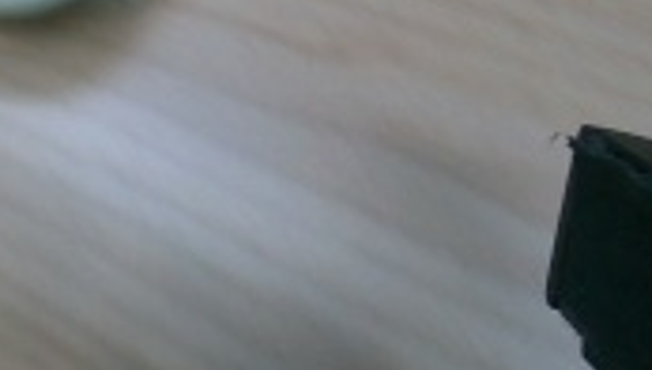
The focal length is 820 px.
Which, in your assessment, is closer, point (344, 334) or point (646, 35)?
point (344, 334)

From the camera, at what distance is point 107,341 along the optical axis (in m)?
0.134

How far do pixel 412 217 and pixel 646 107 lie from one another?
0.049 metres

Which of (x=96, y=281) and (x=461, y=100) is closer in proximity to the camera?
(x=96, y=281)

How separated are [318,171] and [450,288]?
30mm

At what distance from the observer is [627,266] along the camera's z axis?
92mm

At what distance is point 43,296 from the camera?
0.136 meters

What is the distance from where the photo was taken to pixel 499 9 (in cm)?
17.0

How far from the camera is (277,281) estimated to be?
141 millimetres

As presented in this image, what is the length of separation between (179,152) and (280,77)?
0.083 ft

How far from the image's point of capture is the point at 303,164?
5.96 inches

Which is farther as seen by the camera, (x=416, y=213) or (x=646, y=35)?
(x=646, y=35)

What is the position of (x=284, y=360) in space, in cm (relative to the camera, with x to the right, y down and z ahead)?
(-0.7, 2.8, 13.6)

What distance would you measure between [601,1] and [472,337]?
0.075m

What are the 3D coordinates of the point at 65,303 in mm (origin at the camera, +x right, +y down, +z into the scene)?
(-44, 21, 136)

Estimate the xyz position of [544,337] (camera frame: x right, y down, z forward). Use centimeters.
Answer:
(3.3, 2.4, 14.2)

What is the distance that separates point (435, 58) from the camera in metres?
0.164

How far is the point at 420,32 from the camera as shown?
0.166m

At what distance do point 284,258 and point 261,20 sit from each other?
2.00 inches

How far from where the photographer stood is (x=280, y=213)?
147 mm

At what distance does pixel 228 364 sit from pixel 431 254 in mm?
39
